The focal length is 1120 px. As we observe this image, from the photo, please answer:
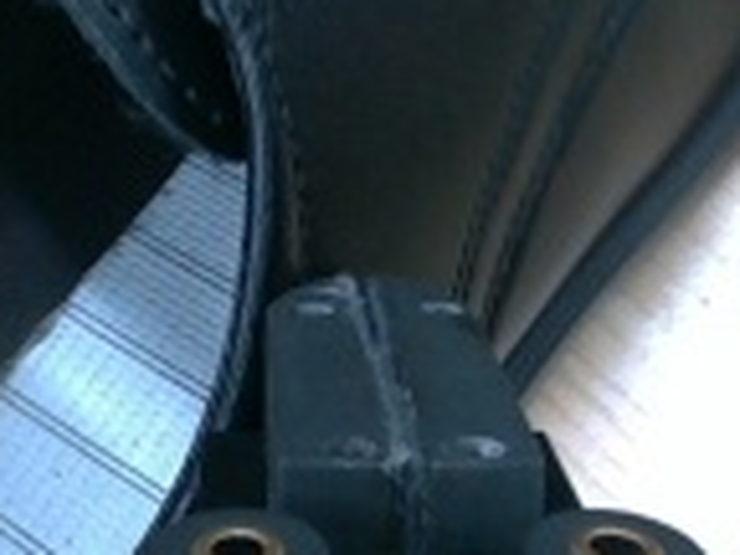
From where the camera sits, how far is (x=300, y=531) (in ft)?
0.236

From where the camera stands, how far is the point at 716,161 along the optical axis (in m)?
0.182

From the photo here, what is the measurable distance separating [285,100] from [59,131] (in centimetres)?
9.6

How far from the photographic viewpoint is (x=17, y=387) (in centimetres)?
19.7

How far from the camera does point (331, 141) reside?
0.349ft

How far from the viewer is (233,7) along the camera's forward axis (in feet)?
0.313

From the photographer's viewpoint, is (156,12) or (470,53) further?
(470,53)

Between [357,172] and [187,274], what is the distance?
9.1cm

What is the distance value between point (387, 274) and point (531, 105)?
0.104ft

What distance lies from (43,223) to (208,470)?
0.374ft

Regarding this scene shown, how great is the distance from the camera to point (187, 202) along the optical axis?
0.659 ft

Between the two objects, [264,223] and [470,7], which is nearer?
[264,223]

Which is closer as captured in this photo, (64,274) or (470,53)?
(470,53)

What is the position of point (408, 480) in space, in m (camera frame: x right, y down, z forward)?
(0.002, 0.014, 0.078)

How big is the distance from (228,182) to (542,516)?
0.431 feet

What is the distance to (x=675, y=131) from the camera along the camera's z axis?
6.95 inches

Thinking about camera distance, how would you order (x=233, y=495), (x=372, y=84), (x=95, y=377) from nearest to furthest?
(x=233, y=495) → (x=372, y=84) → (x=95, y=377)

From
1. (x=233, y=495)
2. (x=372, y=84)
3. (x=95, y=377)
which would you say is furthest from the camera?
(x=95, y=377)

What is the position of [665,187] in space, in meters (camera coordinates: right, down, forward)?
(0.045, -0.014, 0.179)

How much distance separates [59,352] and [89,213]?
0.084ft

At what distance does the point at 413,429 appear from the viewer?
0.082 m

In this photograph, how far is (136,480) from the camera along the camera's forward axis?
0.607 ft

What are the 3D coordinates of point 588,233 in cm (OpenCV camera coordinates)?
(3.2, -0.6, 16.9)
